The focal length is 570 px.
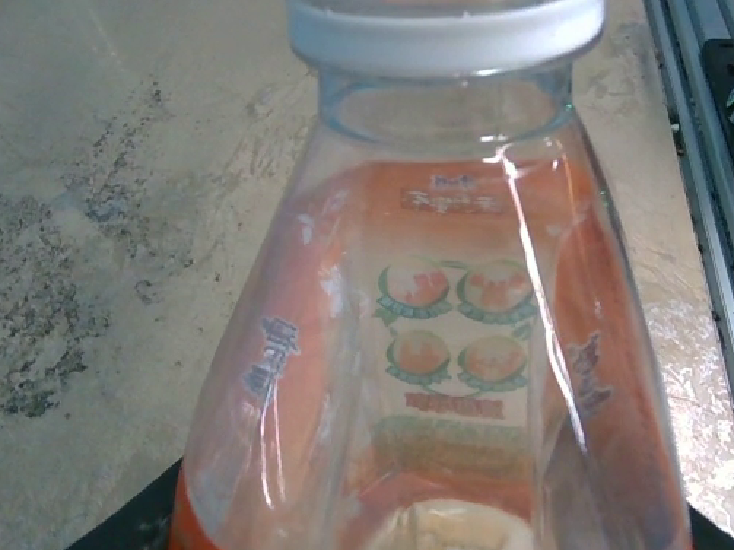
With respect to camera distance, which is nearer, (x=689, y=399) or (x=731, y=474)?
(x=731, y=474)

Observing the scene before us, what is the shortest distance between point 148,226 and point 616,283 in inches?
12.59

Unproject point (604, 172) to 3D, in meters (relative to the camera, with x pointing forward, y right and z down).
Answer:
(0.394, 0.170, -0.073)

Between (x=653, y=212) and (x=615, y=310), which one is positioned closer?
(x=615, y=310)

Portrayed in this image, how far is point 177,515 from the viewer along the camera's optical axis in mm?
65

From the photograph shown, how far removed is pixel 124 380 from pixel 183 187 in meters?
0.154

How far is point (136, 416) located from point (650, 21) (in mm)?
544

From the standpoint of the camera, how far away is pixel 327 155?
1.338 ft

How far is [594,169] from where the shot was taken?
400 millimetres

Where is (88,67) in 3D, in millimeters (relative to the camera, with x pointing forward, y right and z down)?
(535, -260, -194)

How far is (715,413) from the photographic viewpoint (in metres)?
0.293

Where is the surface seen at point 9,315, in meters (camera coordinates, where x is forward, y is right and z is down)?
(0.380, -0.230, 0.026)

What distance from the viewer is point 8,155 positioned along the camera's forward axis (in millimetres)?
473

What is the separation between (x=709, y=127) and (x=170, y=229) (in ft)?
1.337

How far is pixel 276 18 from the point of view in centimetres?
55.4

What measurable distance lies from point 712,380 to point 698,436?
0.036 m

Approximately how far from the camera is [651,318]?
0.327 metres

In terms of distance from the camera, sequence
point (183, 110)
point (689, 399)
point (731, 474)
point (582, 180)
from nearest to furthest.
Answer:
point (731, 474), point (689, 399), point (582, 180), point (183, 110)

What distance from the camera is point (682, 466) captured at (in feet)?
0.921

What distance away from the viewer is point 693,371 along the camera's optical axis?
307 millimetres

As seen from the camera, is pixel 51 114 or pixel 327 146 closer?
pixel 327 146

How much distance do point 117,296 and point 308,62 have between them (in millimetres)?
255

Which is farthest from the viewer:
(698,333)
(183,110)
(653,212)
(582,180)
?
(183,110)
